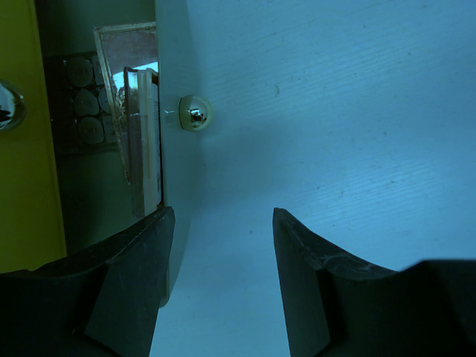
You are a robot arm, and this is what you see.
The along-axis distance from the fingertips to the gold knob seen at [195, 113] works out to 6.1 cm.
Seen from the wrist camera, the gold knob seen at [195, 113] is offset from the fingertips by 1.8 cm to the left.
